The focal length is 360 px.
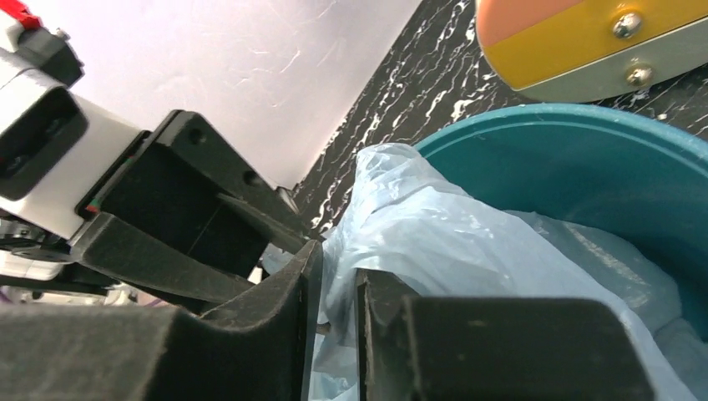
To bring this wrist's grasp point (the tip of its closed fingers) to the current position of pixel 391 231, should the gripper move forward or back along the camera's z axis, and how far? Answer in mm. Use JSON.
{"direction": "back", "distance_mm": 32}

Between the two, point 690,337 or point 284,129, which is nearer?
point 690,337

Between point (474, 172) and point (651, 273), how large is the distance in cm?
18.3

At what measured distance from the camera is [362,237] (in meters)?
0.120

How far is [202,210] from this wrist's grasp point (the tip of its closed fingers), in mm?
73

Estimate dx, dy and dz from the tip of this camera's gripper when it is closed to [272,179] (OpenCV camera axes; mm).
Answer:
(-188, -77, 718)

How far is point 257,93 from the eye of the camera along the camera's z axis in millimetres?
739

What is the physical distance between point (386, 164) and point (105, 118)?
0.126 m

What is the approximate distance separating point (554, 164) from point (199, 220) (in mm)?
212

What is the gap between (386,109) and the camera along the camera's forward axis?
706 millimetres

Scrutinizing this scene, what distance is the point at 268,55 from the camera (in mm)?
709

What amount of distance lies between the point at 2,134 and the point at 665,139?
243mm

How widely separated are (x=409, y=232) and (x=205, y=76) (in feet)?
2.245

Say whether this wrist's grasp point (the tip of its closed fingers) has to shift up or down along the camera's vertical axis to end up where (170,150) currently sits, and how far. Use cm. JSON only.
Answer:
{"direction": "up", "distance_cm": 4.1}

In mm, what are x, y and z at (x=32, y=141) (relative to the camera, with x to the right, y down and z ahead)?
(-116, -23, 129)

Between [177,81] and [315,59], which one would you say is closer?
[177,81]

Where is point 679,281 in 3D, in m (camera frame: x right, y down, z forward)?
(0.263, 0.062, 0.290)

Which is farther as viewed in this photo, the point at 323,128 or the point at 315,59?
the point at 323,128

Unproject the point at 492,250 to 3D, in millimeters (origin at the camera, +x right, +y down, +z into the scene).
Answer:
(46, 15, 120)

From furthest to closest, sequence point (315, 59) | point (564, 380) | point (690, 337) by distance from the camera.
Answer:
point (315, 59) → point (690, 337) → point (564, 380)

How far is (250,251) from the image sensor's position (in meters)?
0.191

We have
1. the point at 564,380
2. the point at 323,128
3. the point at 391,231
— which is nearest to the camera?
the point at 564,380

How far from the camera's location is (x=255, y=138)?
2.599 ft

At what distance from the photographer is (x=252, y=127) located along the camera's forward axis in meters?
0.775

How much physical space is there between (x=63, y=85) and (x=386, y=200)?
0.123 m

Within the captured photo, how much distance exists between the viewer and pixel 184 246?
0.169 meters

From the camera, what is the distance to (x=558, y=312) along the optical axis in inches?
1.31
